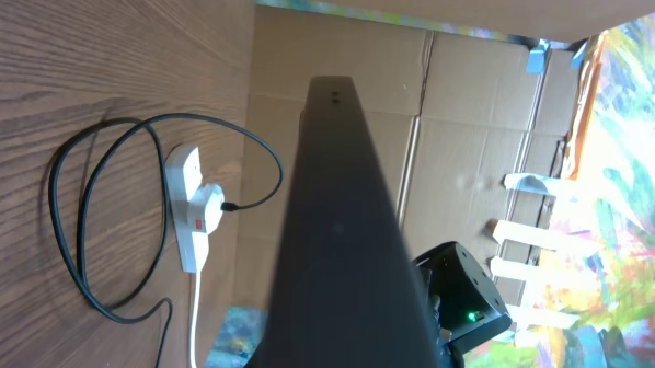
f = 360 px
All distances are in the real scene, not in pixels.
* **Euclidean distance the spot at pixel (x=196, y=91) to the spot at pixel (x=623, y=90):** 108.3 centimetres
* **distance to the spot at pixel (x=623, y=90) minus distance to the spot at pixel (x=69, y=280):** 67.3 centimetres
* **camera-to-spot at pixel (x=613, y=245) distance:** 104.1 centimetres
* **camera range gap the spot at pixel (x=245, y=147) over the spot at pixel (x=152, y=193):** 51.8 centimetres
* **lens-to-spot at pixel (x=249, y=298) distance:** 101.2 centimetres
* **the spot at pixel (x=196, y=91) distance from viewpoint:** 51.6 centimetres
